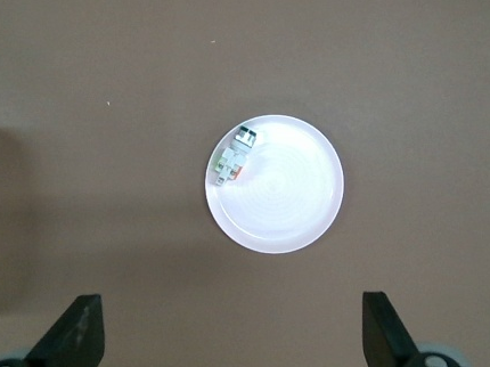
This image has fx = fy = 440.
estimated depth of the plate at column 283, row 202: 59.9 centimetres.
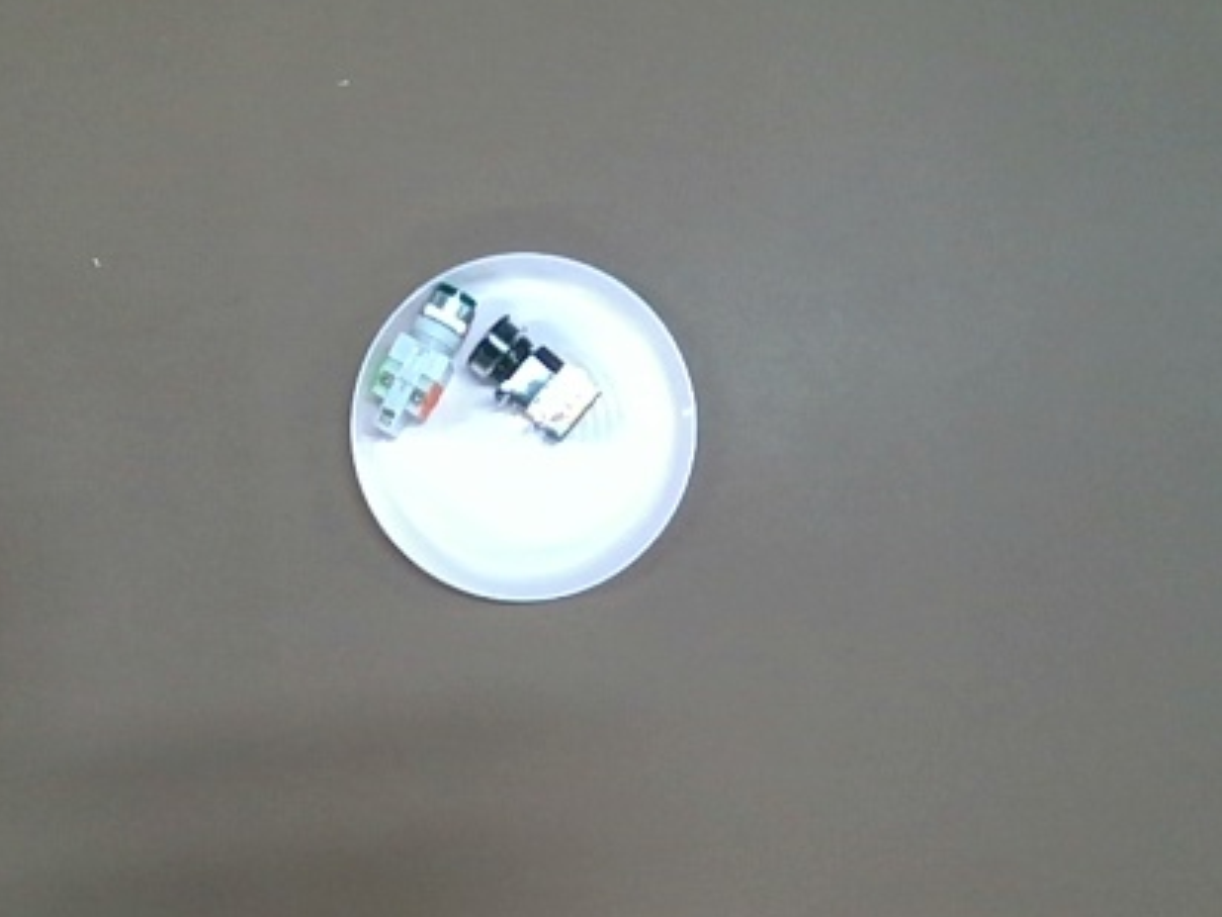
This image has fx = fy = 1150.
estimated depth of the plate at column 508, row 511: 62.6 centimetres.
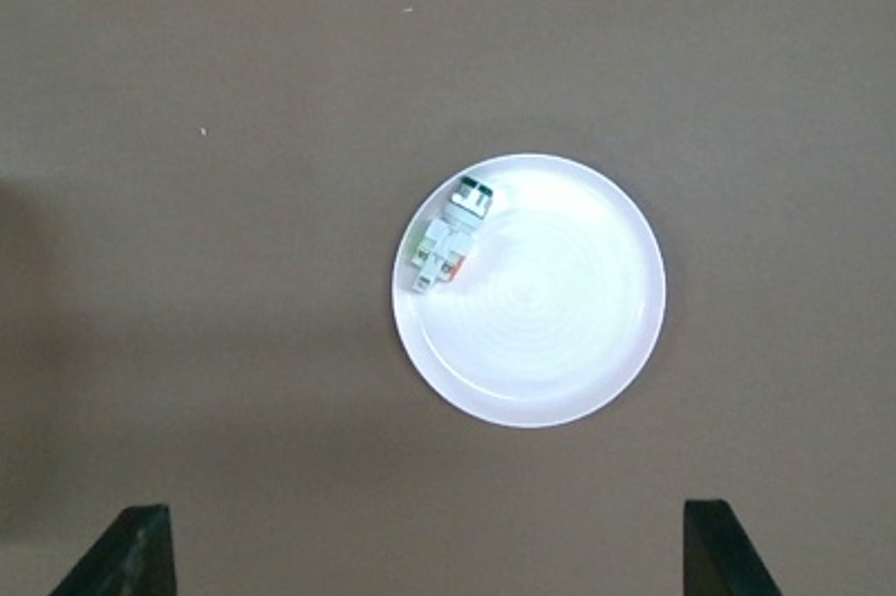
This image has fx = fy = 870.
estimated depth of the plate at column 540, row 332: 59.7 centimetres.
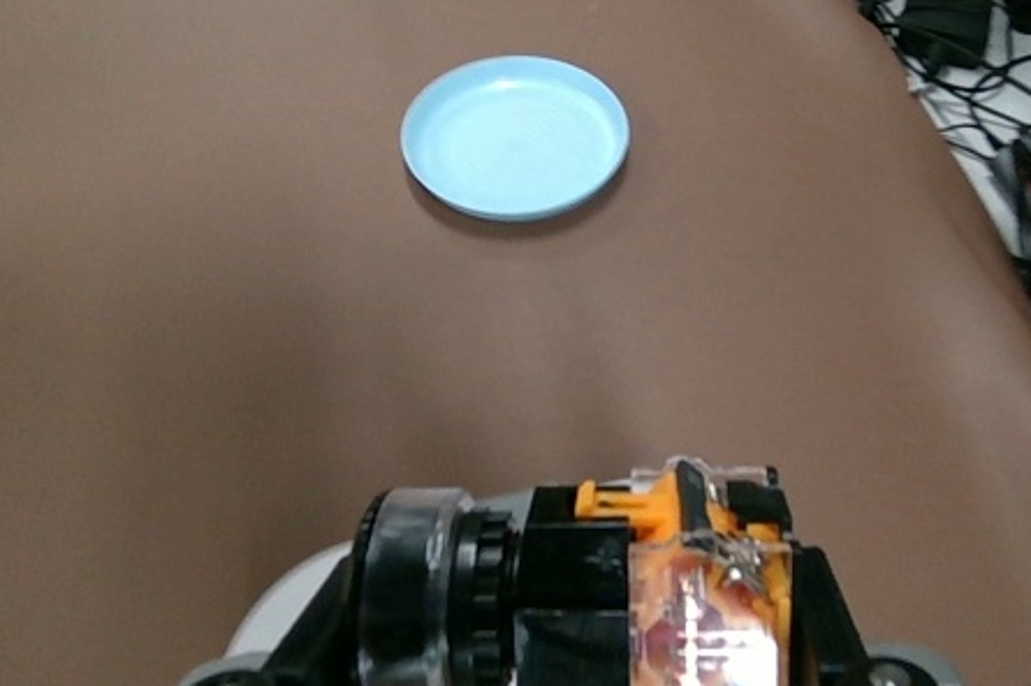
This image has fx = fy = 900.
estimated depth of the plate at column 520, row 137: 75.8 centimetres.
